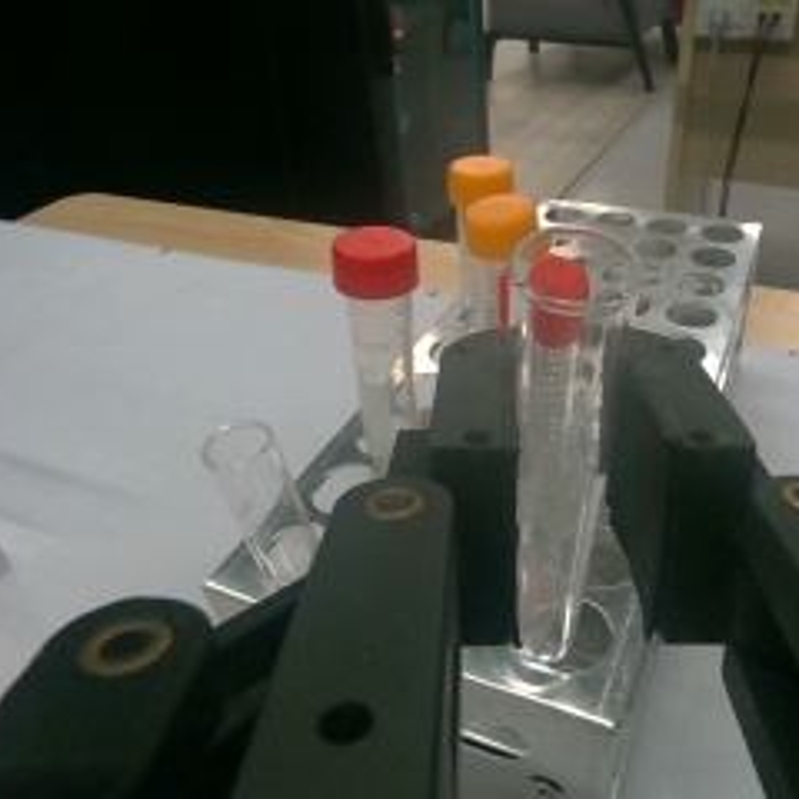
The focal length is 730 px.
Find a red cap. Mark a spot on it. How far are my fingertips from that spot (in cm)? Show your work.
Where the fingertips would meet: pixel (566, 441), depth ≈ 11.2 cm
Red cap: pixel (374, 251), depth ≈ 17.4 cm
Forward = object depth - fingertip depth = 17.4 - 11.2 = 6.2 cm
Right of the fingertips ≈ -4.1 cm
Down from the fingertips ≈ -4.2 cm
Distance = √(forward² + right² + down²) = √(6.2² + (-4.1)² + (-4.2)²) = 8.5 cm
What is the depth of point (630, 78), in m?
3.44
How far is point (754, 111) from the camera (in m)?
1.37
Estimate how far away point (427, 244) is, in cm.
52.2
